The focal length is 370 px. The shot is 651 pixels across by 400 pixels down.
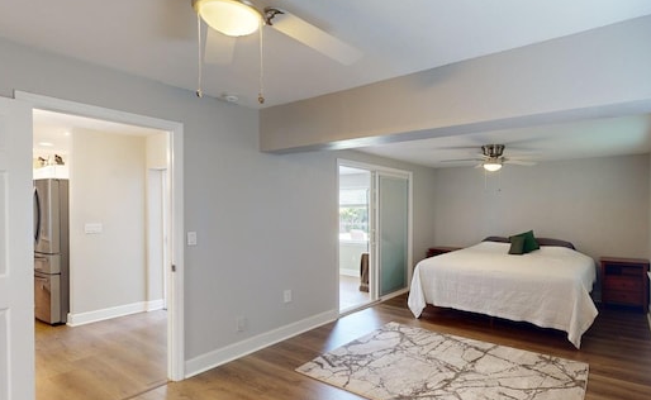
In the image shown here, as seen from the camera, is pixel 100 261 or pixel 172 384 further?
pixel 100 261

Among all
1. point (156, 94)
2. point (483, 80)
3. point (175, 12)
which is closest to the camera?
point (175, 12)

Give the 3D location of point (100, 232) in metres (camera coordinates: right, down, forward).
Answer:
(-2.83, 0.40, 4.65)

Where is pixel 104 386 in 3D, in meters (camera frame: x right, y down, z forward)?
(-1.72, 1.45, 2.89)

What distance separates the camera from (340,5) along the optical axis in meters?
1.72

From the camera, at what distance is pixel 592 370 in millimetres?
3117

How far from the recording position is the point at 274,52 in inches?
89.0

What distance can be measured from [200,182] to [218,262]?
28.6 inches

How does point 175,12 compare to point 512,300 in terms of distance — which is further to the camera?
point 512,300

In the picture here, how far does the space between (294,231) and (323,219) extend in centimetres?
51

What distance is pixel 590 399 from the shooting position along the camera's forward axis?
265cm

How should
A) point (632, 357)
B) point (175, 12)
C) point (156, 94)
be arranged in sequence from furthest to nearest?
point (632, 357) > point (156, 94) > point (175, 12)

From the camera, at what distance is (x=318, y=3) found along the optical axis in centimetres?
170

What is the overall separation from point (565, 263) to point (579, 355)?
1.38 meters

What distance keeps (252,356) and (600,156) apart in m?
5.70

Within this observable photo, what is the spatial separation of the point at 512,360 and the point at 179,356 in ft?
9.54

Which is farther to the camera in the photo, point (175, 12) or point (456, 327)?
point (456, 327)

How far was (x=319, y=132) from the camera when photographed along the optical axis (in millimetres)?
3129

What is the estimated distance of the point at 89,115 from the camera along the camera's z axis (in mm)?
2501

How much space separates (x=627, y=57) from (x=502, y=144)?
2.93 meters

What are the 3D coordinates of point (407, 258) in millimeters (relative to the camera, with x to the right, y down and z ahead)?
(1422, 1018, 6360)

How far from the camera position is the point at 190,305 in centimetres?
306

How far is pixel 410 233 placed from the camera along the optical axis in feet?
20.9
